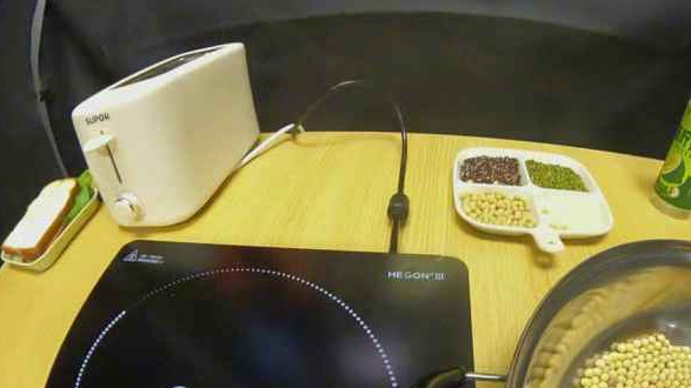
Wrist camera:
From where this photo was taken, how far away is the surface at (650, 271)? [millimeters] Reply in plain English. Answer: The depth of the surface at (650, 271) is 153 mm.
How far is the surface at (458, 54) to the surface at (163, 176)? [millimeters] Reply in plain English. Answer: The surface at (163, 176) lies at a distance from the surface at (458, 54) of about 422 mm.
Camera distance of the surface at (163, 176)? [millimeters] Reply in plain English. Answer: The camera is separated from the surface at (163, 176) by 326 mm.
